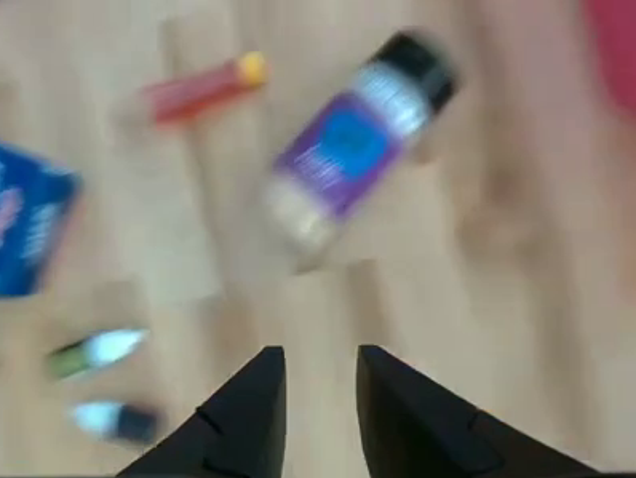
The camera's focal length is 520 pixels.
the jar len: 4 inches
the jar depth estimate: 9 inches
